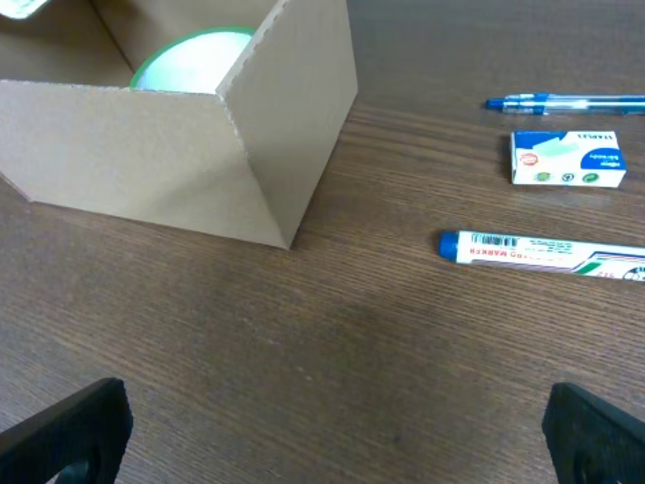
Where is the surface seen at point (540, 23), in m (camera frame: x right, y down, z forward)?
(0.159, -0.159, 0.308)

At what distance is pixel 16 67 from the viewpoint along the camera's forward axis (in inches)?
10.51

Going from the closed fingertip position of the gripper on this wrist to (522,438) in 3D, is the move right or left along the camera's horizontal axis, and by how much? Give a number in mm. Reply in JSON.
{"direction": "right", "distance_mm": 76}

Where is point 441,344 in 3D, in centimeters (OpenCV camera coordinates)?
(5.4, 4.6, 19.5)

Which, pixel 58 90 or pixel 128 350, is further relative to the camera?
pixel 128 350

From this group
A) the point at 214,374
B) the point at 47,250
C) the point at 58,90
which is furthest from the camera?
the point at 47,250

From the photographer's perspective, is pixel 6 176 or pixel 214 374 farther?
pixel 6 176

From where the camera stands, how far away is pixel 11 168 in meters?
0.261

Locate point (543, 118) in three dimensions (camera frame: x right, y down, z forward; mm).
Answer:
(134, -75, 257)

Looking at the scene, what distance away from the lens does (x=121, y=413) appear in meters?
0.094

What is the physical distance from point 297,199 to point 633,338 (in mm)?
168

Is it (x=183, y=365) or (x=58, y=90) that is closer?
(x=58, y=90)

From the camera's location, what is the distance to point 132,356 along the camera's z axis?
221mm

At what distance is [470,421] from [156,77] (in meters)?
0.248

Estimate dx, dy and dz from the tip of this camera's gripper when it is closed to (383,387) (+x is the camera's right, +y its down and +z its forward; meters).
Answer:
(0.024, 0.029, 0.095)

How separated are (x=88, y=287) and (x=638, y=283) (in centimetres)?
28.4

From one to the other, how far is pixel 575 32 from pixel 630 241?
174 millimetres

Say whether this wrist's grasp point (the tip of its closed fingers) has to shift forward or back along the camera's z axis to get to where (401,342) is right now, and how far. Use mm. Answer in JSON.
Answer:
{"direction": "forward", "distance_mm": 105}

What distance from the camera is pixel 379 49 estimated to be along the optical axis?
0.324 m

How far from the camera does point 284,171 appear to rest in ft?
0.696

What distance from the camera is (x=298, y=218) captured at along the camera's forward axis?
0.793 feet

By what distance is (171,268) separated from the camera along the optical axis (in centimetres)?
24.8

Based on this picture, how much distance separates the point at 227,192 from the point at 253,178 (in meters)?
0.024

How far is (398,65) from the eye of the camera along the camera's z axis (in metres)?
0.310

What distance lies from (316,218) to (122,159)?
0.335ft

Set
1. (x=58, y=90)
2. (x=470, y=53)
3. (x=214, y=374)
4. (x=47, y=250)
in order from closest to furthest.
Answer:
(x=58, y=90)
(x=214, y=374)
(x=47, y=250)
(x=470, y=53)

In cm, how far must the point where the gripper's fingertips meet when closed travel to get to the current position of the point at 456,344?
11.5
